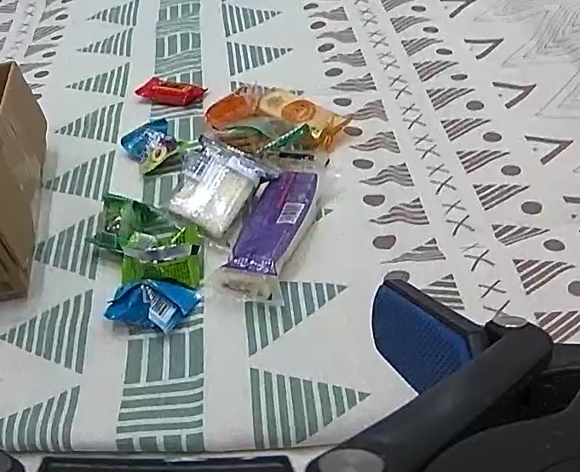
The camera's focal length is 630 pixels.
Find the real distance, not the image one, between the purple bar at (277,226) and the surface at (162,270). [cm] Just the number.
8.6
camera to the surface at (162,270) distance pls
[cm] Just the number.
43.6
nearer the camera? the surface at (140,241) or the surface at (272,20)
surface at (140,241)
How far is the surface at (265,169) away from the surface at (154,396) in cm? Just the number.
19.2
